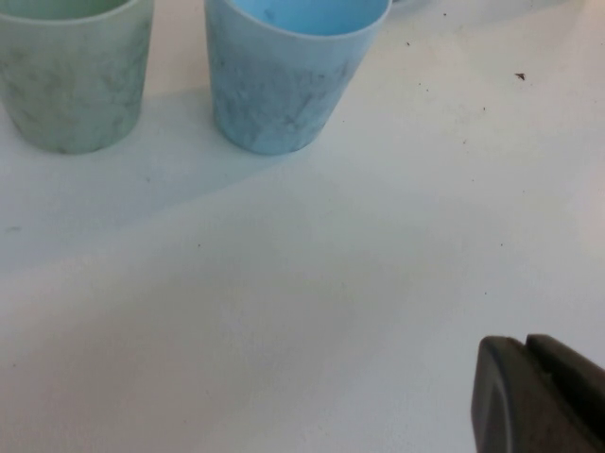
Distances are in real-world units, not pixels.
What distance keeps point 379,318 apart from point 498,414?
162 mm

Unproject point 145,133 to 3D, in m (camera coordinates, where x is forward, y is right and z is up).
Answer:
(0.284, -0.076, 0.050)

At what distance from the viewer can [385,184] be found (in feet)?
0.983

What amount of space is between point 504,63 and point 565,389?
324 millimetres

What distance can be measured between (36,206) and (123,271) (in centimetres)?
4.9

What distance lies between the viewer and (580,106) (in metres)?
0.363

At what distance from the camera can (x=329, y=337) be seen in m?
0.246

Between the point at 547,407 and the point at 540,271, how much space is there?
8.67 inches

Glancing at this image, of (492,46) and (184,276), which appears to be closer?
(184,276)

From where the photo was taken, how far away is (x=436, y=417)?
0.236 metres

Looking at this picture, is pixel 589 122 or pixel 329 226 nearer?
pixel 329 226

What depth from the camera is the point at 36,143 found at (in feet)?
0.863

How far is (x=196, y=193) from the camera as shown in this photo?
27.5cm

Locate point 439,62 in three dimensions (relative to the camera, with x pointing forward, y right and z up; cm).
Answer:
(35.8, 8.7, 10.7)

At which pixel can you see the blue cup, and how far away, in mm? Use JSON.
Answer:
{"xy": [288, 71], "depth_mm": 229}

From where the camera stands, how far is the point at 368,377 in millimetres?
239

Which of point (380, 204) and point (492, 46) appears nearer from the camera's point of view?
point (380, 204)

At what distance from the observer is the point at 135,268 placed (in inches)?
9.75
